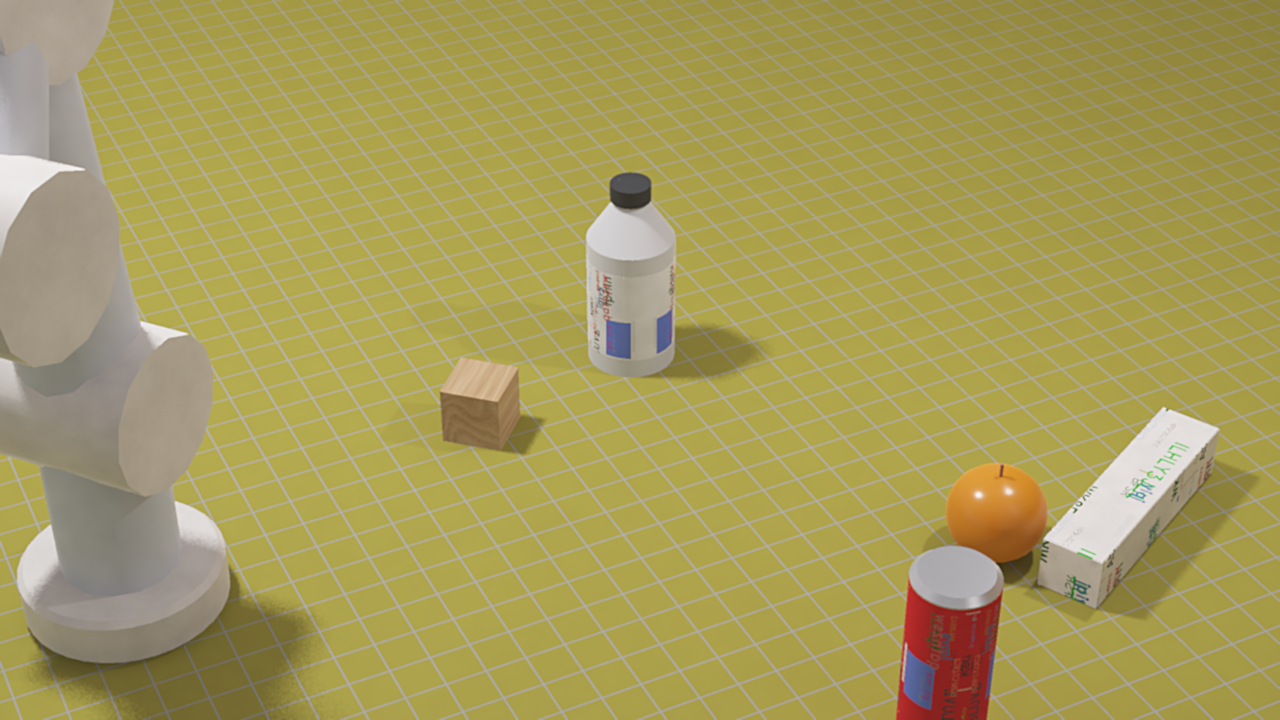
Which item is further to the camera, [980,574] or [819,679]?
[819,679]

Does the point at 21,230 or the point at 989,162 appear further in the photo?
the point at 989,162

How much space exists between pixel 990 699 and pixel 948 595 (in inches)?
5.98

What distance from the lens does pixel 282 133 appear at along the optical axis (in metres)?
1.91

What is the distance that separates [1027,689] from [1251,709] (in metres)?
0.14

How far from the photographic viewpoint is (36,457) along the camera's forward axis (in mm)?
1292

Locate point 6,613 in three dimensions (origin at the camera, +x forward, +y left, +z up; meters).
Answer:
(1.394, 0.407, -0.163)

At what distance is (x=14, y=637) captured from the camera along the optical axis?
1375 millimetres

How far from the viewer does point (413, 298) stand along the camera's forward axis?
1694 mm

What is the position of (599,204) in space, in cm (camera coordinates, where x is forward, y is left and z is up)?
(181.0, 3.4, 13.0)

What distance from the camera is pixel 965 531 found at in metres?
1.41

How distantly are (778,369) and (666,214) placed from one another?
0.777 feet

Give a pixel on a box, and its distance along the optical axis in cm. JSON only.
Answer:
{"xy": [1127, 507], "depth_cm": 141.8}

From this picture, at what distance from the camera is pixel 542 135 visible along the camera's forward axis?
1.91m

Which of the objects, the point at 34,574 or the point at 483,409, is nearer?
the point at 34,574

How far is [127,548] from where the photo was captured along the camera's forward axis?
1337mm

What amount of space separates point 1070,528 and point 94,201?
664 millimetres

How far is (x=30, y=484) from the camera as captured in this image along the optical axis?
1.50 metres
